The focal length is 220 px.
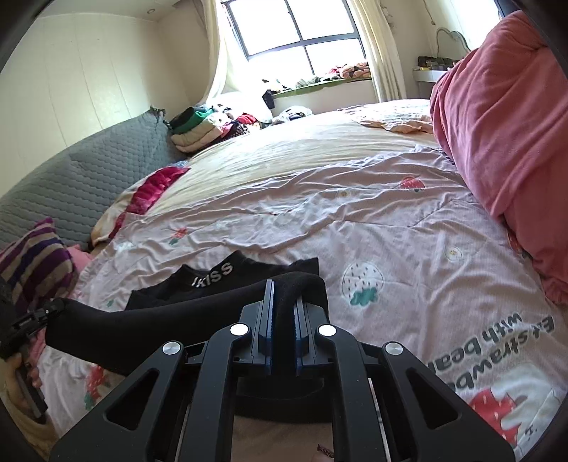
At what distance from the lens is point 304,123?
121.8 centimetres

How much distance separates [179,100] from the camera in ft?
7.103

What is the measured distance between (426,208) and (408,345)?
260 millimetres

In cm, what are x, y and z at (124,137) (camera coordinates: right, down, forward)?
(-117.3, -71.1, 119.2)

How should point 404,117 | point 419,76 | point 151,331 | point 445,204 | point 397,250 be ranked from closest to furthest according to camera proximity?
point 151,331
point 397,250
point 445,204
point 404,117
point 419,76

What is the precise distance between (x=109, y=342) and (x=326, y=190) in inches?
18.70

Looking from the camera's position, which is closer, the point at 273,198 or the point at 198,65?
the point at 273,198

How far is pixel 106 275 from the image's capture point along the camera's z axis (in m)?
0.530

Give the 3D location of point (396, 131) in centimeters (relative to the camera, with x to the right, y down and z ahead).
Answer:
(44.4, -39.4, 69.6)

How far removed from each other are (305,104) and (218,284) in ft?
8.594

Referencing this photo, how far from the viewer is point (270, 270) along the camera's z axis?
338mm

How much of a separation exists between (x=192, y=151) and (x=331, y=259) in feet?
6.172

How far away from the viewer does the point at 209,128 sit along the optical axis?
65.52 inches

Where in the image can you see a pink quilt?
(503, 124)

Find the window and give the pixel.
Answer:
[294, 28]

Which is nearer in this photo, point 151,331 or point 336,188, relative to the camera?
point 151,331

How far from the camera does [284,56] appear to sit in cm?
241.5

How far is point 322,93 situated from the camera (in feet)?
7.379

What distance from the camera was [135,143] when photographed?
1.279 m

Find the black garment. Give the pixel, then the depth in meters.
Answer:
[141,326], 0.143 meters
